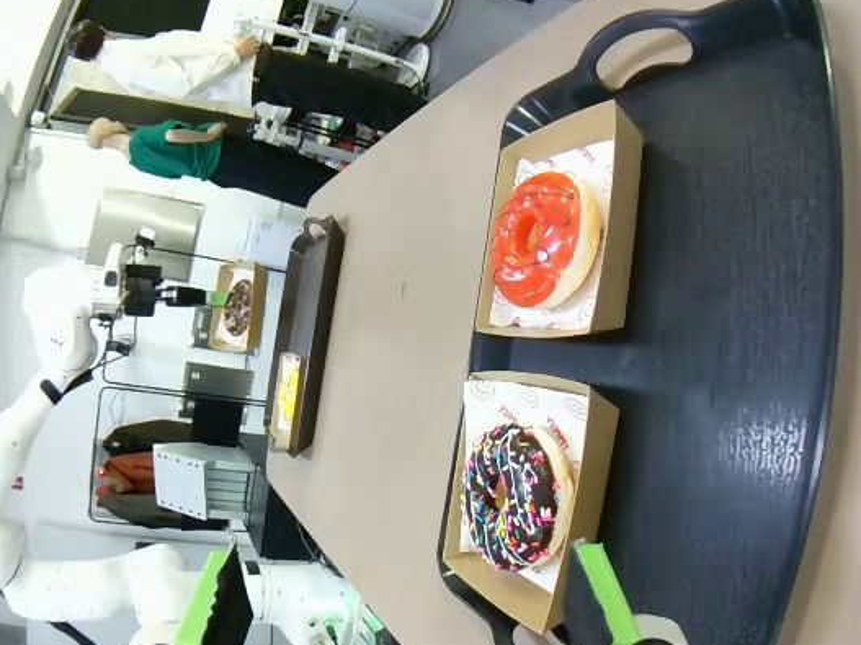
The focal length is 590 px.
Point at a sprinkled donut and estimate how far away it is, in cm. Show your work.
Location: (515, 500)
Edges: (507, 568), (525, 429)
Apparent size = sqrt((525 - 507)^2 + (568 - 429)^2) = 140 px
Real size: about 8.9 cm
Depth = focal length * real size / apparent size = 590 * 8.9 / 140 = 37.5 cm
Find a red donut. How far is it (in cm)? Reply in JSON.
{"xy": [548, 226], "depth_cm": 37.0}
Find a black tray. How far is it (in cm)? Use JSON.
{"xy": [714, 373], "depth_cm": 26.8}
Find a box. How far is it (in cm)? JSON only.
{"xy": [603, 129], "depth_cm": 32.6}
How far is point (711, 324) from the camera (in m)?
0.273
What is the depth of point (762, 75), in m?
0.241
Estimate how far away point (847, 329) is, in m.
0.204
